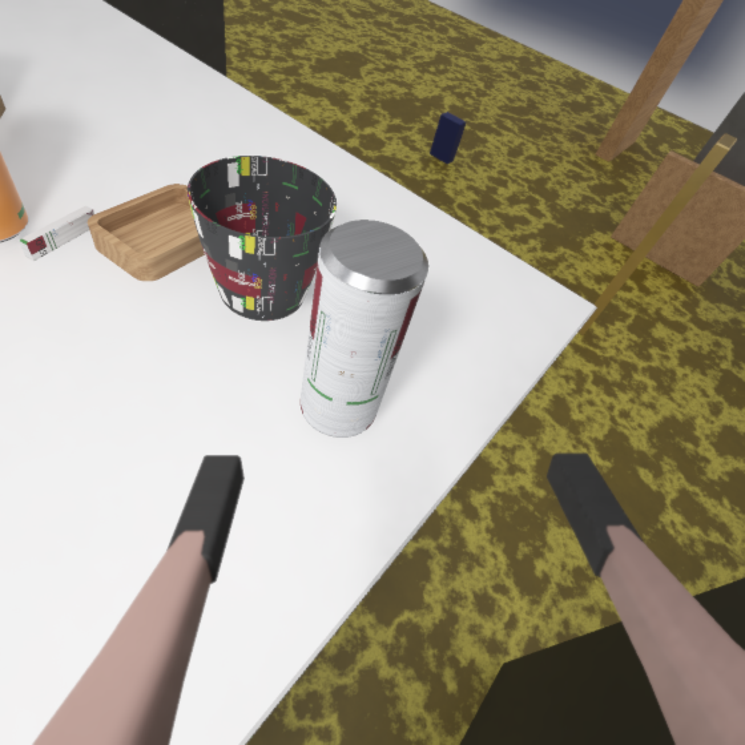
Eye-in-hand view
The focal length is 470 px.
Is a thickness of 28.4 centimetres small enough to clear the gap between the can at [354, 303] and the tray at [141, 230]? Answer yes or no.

No.

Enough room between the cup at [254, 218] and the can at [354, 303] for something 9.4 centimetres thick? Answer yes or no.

No.

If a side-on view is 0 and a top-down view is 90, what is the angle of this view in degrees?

50°.

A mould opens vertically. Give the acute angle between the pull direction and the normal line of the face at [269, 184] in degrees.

82°.

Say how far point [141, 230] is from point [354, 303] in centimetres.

26.4 centimetres.

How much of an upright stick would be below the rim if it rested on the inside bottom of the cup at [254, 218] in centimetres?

8.3 centimetres.

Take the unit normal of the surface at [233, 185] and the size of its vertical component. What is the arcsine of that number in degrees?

8°.

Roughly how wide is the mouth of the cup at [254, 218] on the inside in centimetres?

9.4 centimetres.

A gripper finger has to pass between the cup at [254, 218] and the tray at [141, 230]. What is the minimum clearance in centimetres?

2.4 centimetres.

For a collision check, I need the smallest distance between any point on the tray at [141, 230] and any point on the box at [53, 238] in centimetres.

1.2 centimetres.

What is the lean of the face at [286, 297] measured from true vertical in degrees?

12°.

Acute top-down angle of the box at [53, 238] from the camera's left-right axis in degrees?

64°.

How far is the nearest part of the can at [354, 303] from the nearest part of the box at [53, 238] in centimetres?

22.8 centimetres.

